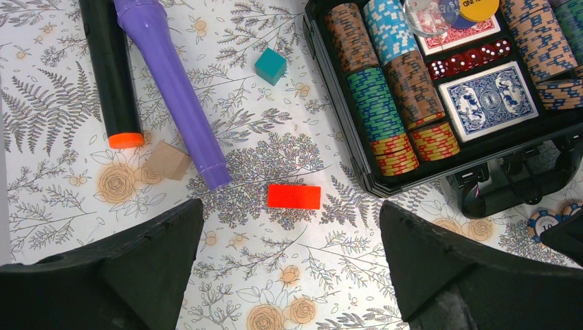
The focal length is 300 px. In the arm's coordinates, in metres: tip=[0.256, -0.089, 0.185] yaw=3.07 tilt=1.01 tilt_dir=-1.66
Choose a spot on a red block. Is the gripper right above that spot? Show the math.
Red block: pixel (294, 196)
Going straight down, the gripper lands at: (286, 206)
Offset right in the image ≈ 0.008 m
Offset up in the image ≈ 0.011 m
Image right, in the arm's axes = (cos(yaw), sin(yaw)) = (cos(3.07), sin(3.07)) = (-0.997, 0.072)
Image up, in the arm's axes = (-sin(yaw), cos(yaw)) = (-0.072, -0.997)
Move = offset right × image right + offset up × image up = 0.008 × (-0.997, 0.072) + 0.011 × (-0.072, -0.997) = (-0.009, -0.010) m
Goal = tip + move = (0.256, -0.089) + (-0.009, -0.010) = (0.247, -0.099) m
Length of the move = √((-0.009)² + (-0.010)²) = 0.013 m
Lined up (within 0.02 m)? 0.013 < 0.02, so yes
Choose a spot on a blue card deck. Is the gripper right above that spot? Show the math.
Blue card deck: pixel (490, 101)
Going straight down, the gripper lands at: (286, 206)
Offset right in the image ≈ 0.216 m
Offset up in the image ≈ 0.111 m
Image right, in the arm's axes = (cos(yaw), sin(yaw)) = (cos(3.07), sin(3.07)) = (-0.997, 0.072)
Image up, in the arm's axes = (-sin(yaw), cos(yaw)) = (-0.072, -0.997)
Move = offset right × image right + offset up × image up = 0.216 × (-0.997, 0.072) + 0.111 × (-0.072, -0.997) = (-0.223, -0.095) m
Goal = tip + move = (0.256, -0.089) + (-0.223, -0.095) = (0.033, -0.184) m
Length of the move = √((-0.223)² + (-0.095)²) = 0.242 m
Lined up (within 0.02 m)? 0.242 ≥ 0.02, so no
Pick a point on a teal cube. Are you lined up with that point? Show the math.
Teal cube: pixel (270, 65)
Going straight down, the gripper lands at: (286, 206)
Offset right in the image ≈ -0.018 m
Offset up in the image ≈ 0.148 m
Image right, in the arm's axes = (cos(yaw), sin(yaw)) = (cos(3.07), sin(3.07)) = (-0.997, 0.072)
Image up, in the arm's axes = (-sin(yaw), cos(yaw)) = (-0.072, -0.997)
Move = offset right × image right + offset up × image up = -0.018 × (-0.997, 0.072) + 0.148 × (-0.072, -0.997) = (0.007, -0.149) m
Goal = tip + move = (0.256, -0.089) + (0.007, -0.149) = (0.263, -0.238) m
Length of the move = √(0.007² + (-0.149)²) = 0.149 m
Lined up (within 0.02 m)? 0.149 ≥ 0.02, so no
